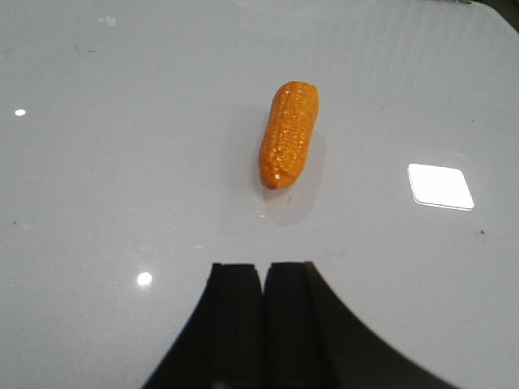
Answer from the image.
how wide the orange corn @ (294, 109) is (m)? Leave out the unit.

0.037

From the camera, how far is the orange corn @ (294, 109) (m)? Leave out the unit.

0.343

